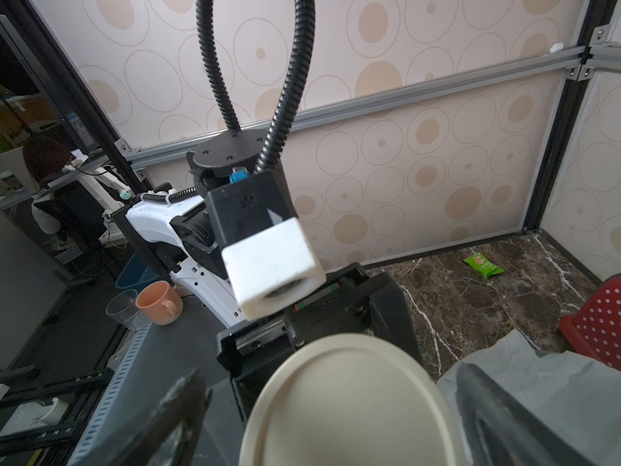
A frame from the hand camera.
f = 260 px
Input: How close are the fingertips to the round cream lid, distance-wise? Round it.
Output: 1 centimeter
